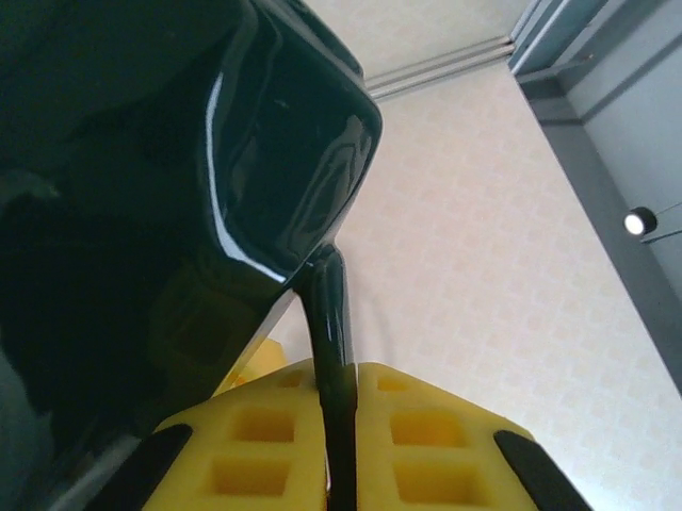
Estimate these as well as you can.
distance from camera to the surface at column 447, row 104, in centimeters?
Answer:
76.3 cm
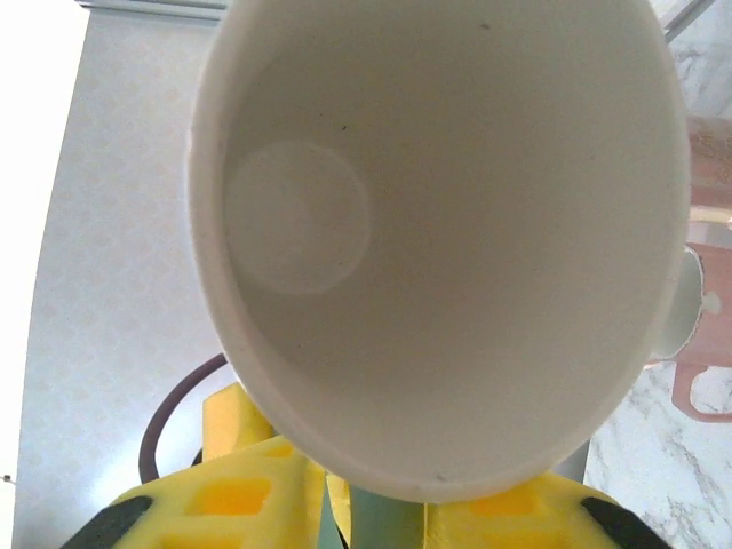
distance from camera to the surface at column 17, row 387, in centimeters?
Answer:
77.9 cm
